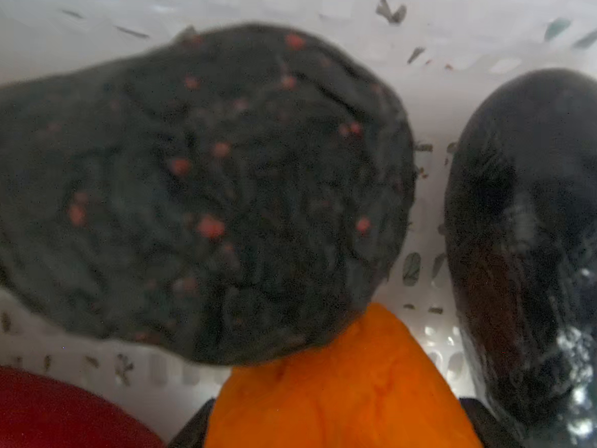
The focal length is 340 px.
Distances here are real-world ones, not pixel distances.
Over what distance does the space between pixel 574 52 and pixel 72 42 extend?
0.367ft

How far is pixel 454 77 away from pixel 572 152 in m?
0.033

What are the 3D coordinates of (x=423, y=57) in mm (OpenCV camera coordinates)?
(29, -36, 76)

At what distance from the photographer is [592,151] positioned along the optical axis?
5.9 cm

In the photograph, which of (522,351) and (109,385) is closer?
(522,351)

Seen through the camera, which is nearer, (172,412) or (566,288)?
(566,288)

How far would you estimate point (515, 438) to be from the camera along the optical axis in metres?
0.069

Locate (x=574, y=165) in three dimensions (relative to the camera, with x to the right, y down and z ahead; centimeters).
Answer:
(5.2, -1.0, 5.8)

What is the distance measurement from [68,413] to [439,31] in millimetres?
124

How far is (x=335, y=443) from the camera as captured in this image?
6.3cm

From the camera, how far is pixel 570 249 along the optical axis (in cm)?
5.9

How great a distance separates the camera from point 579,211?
58mm

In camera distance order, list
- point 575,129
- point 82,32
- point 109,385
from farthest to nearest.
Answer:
point 109,385 > point 82,32 > point 575,129

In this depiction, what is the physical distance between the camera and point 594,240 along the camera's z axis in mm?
59

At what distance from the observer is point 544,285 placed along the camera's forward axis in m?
0.061

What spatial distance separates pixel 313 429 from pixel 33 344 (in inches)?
3.60

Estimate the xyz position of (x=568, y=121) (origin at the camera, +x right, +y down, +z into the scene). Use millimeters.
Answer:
(52, -18, 59)

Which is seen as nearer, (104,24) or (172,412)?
(104,24)

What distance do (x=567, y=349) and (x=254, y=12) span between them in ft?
0.291

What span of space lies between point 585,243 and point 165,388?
11.9 centimetres

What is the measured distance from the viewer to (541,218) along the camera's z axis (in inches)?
2.33

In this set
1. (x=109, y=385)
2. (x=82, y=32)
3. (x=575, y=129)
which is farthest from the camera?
(x=109, y=385)

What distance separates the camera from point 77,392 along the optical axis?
0.103 m
